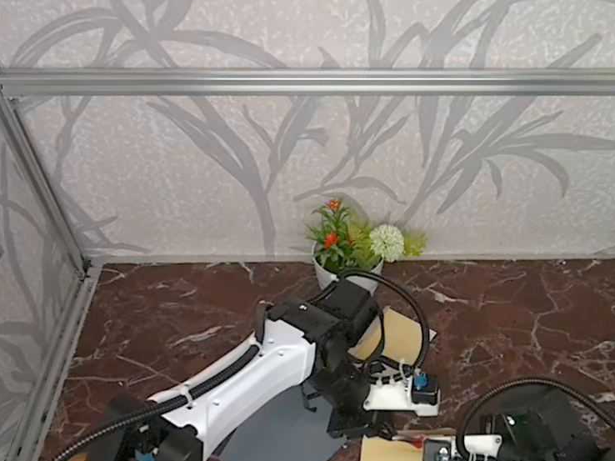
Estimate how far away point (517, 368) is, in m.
1.070
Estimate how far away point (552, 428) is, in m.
0.596
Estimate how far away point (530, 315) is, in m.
1.149
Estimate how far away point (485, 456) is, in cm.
68.8
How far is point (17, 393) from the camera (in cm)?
105.8
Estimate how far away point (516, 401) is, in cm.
63.4
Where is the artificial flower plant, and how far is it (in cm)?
(338, 237), 104.4 cm
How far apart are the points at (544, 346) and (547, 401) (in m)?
0.518
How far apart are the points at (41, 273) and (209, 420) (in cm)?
79.0
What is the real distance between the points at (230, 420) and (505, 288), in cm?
76.8
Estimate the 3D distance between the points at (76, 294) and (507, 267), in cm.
86.7
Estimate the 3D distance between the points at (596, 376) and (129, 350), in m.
0.820
